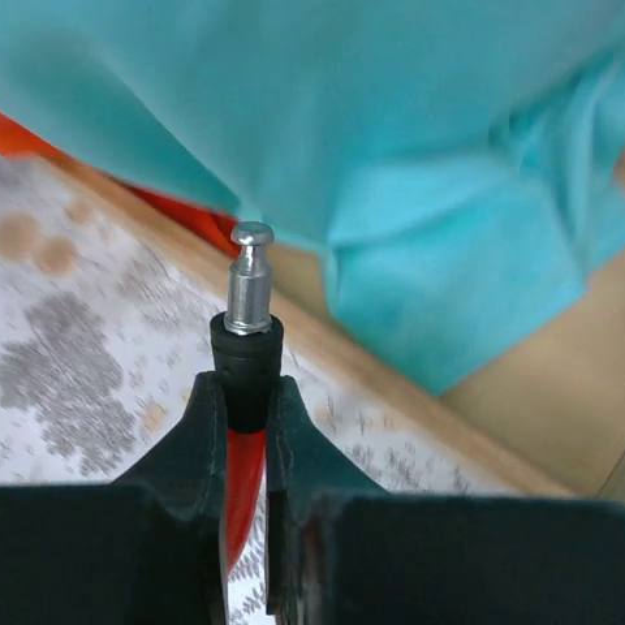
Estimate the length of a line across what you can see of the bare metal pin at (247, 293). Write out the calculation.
Real span ≈ 2.5 cm
Edges: (246, 335), (251, 222)
Span in pixels = √((251 - 246)² + (335 - 222)²) = 113 px
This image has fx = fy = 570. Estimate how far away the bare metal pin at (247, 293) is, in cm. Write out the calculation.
Depth = focal length · real span / span in pixels = 570 · 2.5 / 113 = 12.6 cm
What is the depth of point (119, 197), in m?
0.36
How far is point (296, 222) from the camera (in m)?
0.31
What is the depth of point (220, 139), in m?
0.23
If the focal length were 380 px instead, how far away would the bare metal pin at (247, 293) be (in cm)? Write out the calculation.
Depth = focal length · real span / span in pixels = 380 · 2.5 / 113 = 8.4 cm
